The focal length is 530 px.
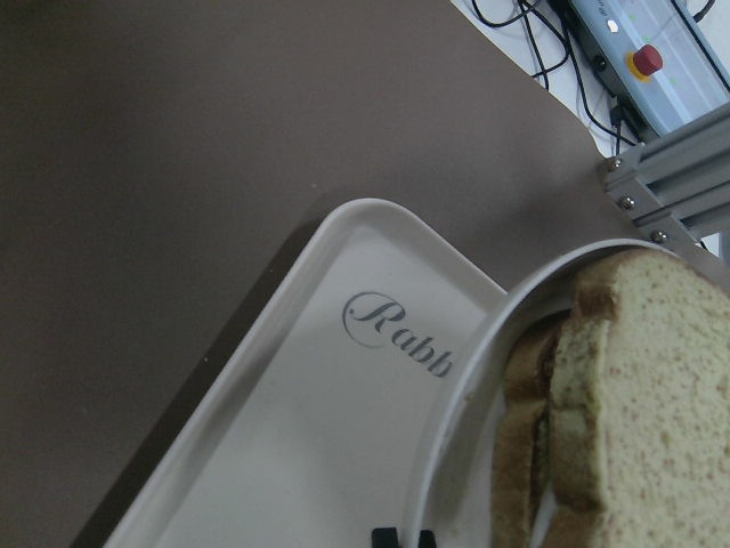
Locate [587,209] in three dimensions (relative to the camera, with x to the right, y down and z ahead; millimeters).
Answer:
(135, -41, 322)

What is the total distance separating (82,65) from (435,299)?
17.6 cm

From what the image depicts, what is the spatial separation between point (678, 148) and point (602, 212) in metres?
0.05

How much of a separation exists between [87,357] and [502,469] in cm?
13.9

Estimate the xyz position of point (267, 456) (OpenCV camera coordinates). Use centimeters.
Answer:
(-3.6, 6.6, 19.5)

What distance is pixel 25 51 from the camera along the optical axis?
0.20 meters

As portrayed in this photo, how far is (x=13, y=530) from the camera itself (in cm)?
15.5

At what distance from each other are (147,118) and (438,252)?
0.14 m

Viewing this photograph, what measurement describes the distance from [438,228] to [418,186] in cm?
2.4

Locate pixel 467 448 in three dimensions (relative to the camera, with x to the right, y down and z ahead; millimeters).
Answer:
(33, 55, 172)

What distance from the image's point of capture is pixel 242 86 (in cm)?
23.5

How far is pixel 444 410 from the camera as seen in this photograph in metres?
0.17

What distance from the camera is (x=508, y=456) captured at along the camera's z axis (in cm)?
16.1

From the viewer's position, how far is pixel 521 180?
0.30 meters

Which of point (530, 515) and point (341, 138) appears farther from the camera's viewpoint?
point (341, 138)

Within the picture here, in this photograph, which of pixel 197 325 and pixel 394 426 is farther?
pixel 394 426

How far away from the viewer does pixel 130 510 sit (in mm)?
162

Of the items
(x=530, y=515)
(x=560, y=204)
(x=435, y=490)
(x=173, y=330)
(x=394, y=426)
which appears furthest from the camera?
(x=560, y=204)

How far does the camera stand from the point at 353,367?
221 mm

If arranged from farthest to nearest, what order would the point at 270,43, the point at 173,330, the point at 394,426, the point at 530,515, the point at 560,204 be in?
the point at 560,204, the point at 270,43, the point at 394,426, the point at 173,330, the point at 530,515

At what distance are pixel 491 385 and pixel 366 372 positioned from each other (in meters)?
0.06

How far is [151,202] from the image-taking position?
0.661 feet

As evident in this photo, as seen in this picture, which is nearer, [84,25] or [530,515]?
[530,515]
